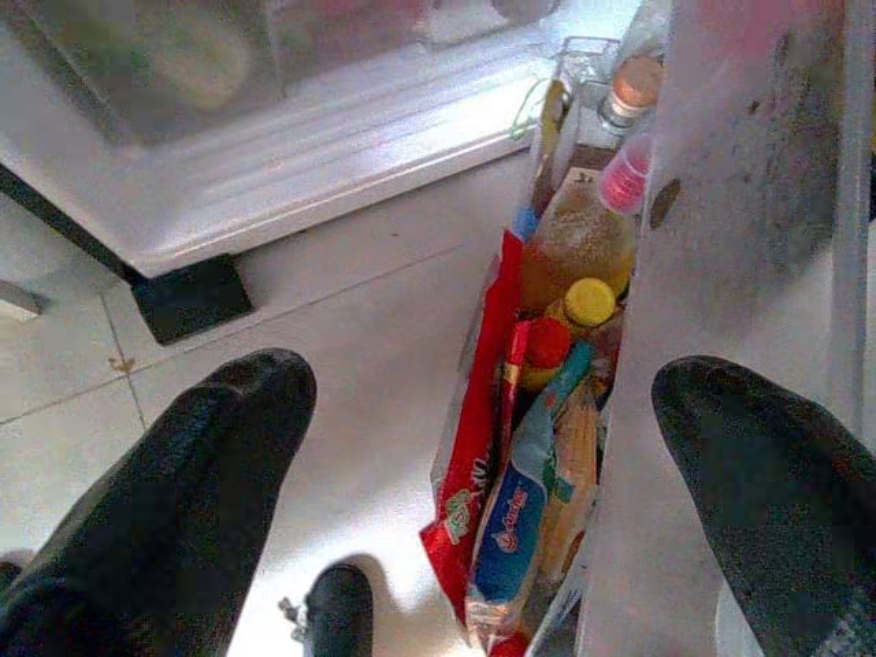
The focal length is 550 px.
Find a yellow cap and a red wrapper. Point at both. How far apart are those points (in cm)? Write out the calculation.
Yellow cap: pixel (589, 304), depth ≈ 38.9 cm
Red wrapper: pixel (463, 489), depth ≈ 33.4 cm
Gap in the image plane ≈ 14.7 cm
Depth gap = 38.9 - 33.4 = 5.5 cm
Total distance = √(gap in the image plane² + depth gap²) = √(14.7² + 5.5²) = 15.7 cm
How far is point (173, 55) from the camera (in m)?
0.480
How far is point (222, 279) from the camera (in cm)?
61.2
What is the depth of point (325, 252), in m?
0.651
